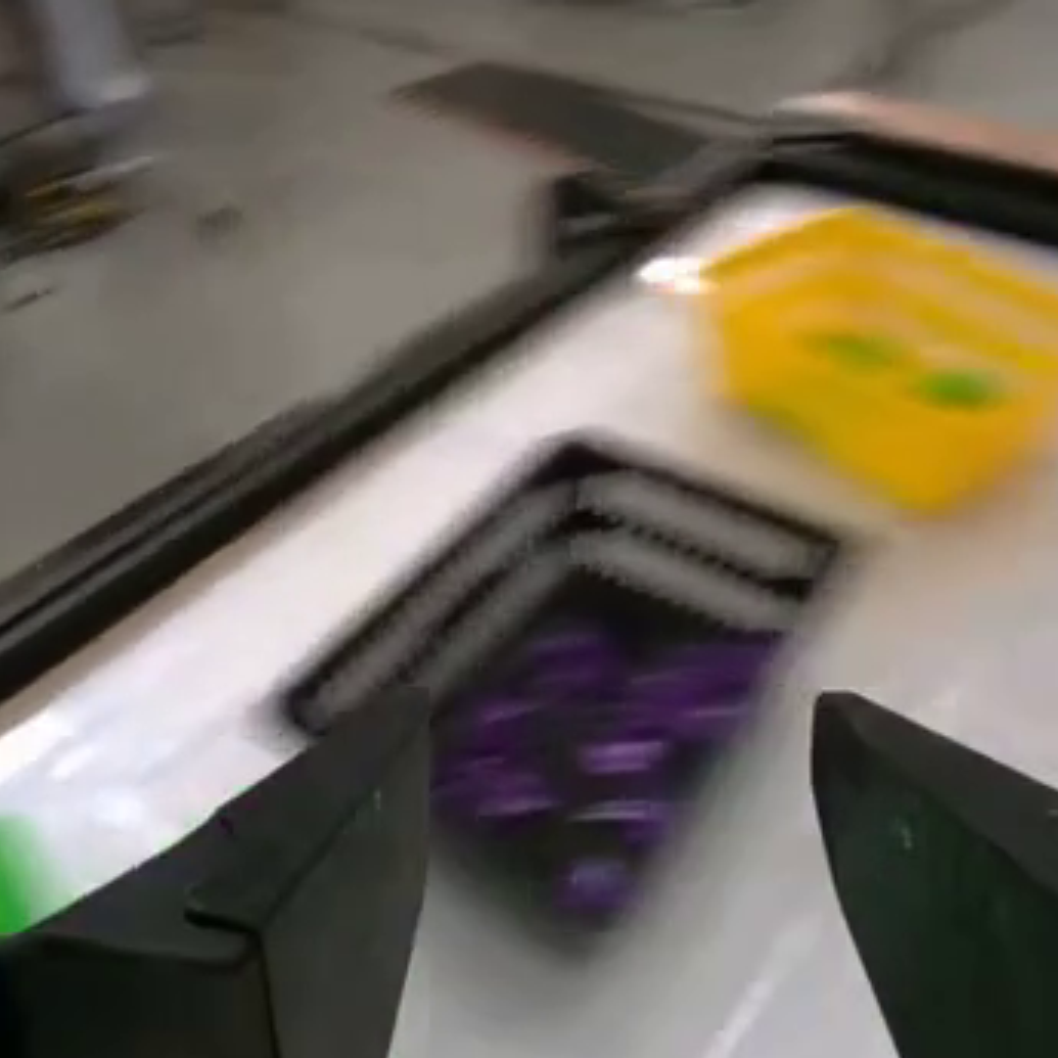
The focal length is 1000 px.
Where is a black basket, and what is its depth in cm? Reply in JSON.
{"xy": [593, 624], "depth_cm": 35.0}
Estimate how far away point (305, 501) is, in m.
0.415
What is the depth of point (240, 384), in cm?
205.8
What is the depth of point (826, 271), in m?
0.478
